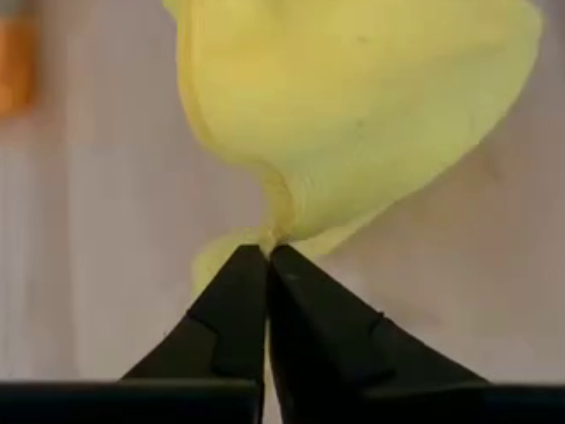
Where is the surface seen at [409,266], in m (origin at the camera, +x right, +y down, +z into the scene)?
(0.080, 0.035, 0.374)

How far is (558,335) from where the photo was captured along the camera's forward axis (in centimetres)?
34.6

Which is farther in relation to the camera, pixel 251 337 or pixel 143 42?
pixel 143 42

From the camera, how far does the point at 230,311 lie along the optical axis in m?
0.076

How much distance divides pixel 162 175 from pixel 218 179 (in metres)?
0.050

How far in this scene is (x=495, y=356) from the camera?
35.5 cm

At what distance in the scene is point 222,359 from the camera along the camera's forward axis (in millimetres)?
64

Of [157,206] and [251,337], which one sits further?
[157,206]

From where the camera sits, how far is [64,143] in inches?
18.44

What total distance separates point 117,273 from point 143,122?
125mm

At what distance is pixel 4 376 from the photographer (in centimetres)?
46.5

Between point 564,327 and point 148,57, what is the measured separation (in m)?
0.352

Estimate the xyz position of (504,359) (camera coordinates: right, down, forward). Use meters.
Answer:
(0.129, 0.087, 0.353)

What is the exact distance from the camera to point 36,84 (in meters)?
0.484

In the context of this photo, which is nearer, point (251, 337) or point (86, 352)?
point (251, 337)

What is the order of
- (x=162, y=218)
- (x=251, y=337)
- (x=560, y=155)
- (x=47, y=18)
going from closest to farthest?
(x=251, y=337)
(x=560, y=155)
(x=162, y=218)
(x=47, y=18)

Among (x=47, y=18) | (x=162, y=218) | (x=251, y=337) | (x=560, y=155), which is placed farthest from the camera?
(x=47, y=18)

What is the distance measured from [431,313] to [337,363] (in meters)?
0.318

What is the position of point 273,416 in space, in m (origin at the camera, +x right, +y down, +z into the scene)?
(-0.007, 0.141, 0.393)

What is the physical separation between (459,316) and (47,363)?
325mm

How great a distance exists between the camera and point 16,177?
481mm

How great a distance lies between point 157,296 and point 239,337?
37.3 cm

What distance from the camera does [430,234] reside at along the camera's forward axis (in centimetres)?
37.2
